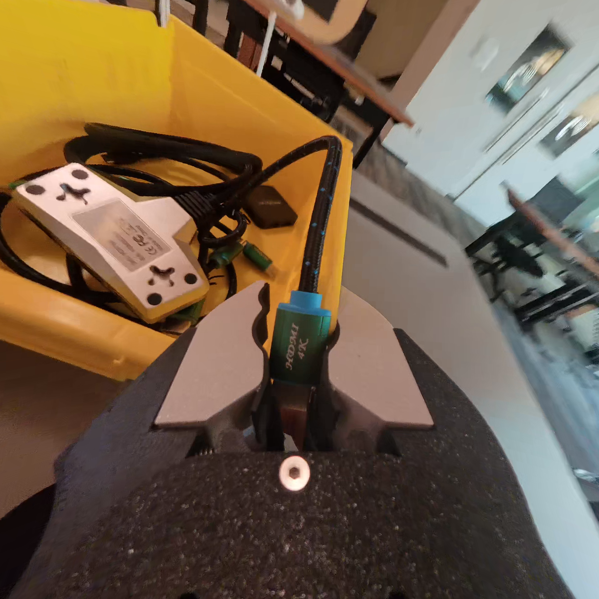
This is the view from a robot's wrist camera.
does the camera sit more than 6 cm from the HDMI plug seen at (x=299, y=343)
Yes
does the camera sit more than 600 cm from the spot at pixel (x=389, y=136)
No
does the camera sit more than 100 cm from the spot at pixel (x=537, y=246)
Yes
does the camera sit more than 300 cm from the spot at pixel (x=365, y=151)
No
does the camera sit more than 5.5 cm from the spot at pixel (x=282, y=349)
Yes
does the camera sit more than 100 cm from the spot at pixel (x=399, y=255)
No
